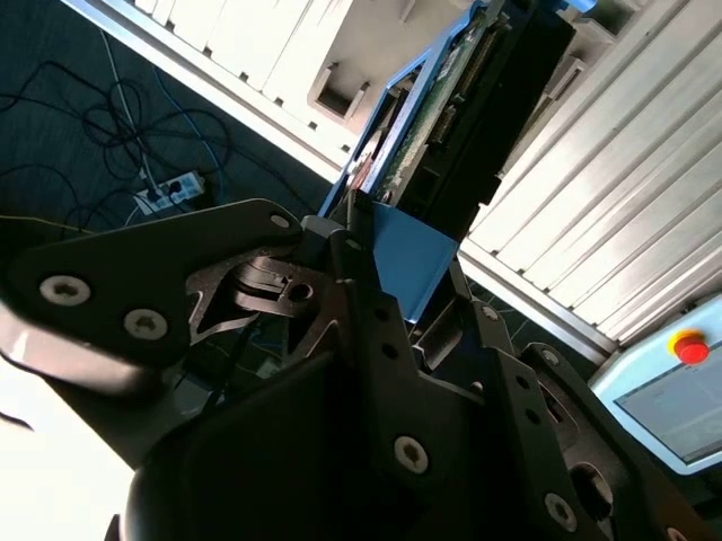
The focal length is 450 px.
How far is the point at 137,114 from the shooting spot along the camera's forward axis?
4.224ft

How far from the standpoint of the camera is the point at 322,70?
40.9 centimetres

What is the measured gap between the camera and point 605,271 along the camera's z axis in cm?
49.3

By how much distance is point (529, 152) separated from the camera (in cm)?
43.8

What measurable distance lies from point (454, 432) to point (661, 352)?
52.9cm

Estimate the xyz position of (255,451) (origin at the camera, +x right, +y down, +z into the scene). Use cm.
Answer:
(-1.5, 2.6, 6.3)

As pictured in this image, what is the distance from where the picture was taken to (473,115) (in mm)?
136

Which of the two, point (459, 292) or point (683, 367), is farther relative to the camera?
point (683, 367)

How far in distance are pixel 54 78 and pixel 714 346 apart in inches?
62.88

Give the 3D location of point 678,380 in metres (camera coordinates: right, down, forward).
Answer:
(0.373, 0.131, 0.516)

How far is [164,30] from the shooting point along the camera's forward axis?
0.414 m

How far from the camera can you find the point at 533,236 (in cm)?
48.1

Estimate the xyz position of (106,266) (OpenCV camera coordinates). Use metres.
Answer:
(-0.043, 0.000, 0.075)

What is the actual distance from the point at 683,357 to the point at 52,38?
5.140 ft

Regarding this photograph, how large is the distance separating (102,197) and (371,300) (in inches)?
62.00

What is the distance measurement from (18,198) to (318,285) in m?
1.735

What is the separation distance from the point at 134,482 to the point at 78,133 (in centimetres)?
156.5

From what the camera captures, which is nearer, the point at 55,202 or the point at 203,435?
the point at 203,435

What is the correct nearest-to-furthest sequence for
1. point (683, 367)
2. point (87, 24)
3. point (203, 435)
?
point (203, 435)
point (683, 367)
point (87, 24)

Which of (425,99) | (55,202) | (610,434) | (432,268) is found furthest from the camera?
(55,202)

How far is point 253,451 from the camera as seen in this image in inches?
2.48

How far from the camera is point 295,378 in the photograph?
78mm

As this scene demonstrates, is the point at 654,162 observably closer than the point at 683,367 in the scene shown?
Yes
